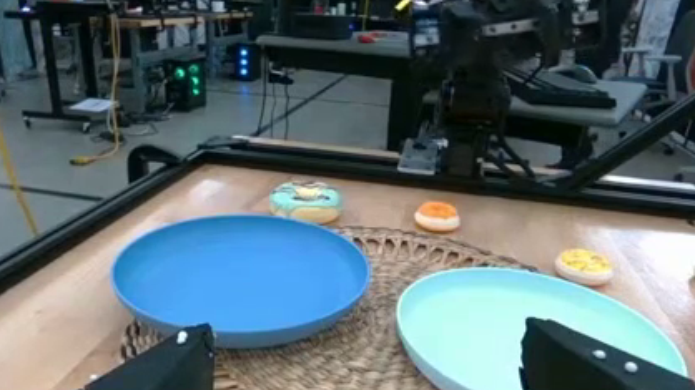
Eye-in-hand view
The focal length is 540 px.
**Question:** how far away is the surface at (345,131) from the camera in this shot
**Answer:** I'd estimate 3.54 meters.

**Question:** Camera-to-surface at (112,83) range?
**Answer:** Depth: 3.83 meters.

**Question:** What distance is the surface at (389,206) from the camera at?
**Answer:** The depth is 0.65 meters.

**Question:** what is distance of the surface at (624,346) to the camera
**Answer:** That's 0.39 meters.

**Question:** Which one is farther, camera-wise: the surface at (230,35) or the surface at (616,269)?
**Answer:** The surface at (230,35).

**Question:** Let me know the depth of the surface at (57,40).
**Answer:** Roughly 4.25 meters from the viewpoint.

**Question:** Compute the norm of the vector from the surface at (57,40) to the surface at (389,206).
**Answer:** About 4.49 meters.

